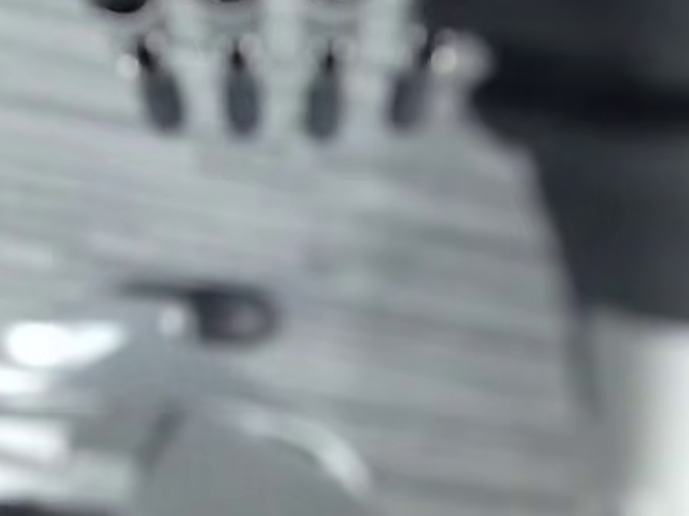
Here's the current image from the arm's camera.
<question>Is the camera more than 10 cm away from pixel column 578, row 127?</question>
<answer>no</answer>
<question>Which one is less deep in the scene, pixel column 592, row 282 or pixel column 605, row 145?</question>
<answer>pixel column 605, row 145</answer>
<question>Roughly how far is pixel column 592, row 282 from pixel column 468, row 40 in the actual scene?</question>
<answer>about 4.6 cm</answer>
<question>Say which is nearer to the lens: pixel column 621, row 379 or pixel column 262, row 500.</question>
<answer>pixel column 621, row 379</answer>
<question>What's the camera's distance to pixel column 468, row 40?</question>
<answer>about 8.2 cm</answer>
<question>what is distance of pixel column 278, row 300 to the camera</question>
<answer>about 57.8 cm</answer>
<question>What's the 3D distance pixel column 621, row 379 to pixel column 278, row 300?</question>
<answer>about 48.4 cm</answer>
